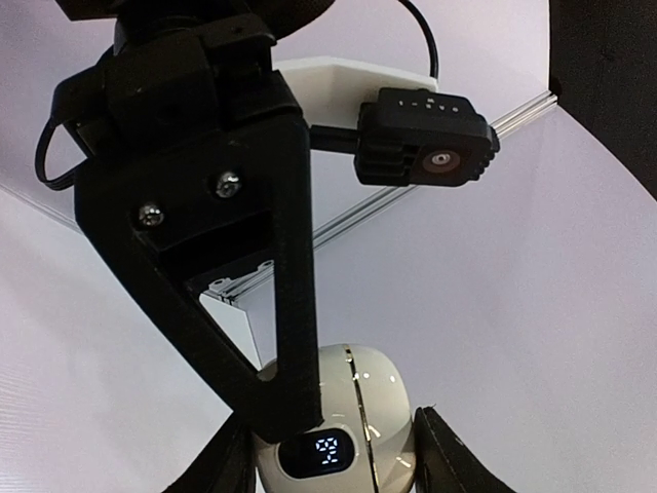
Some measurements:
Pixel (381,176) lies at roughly 134 mm from the camera.
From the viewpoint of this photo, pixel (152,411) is 418 mm away.
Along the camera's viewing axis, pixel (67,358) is 337 mm out.
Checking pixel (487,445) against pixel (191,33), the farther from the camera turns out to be pixel (487,445).
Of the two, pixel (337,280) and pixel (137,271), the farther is pixel (337,280).
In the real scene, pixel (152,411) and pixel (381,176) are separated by 474 mm, point to point.
